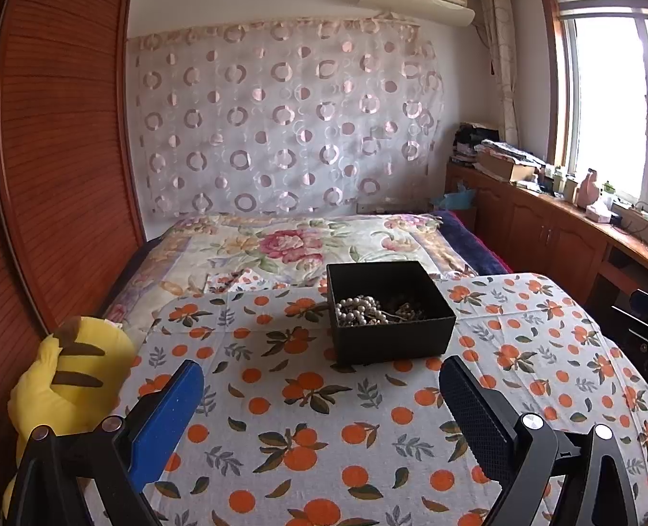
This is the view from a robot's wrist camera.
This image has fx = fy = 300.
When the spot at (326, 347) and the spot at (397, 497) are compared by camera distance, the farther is the spot at (326, 347).
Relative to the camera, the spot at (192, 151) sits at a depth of 189.3 centimetres.
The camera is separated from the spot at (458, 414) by 8.6 centimetres.
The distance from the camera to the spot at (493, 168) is 167.6 centimetres.
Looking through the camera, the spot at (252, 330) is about 35.6 centimetres away.
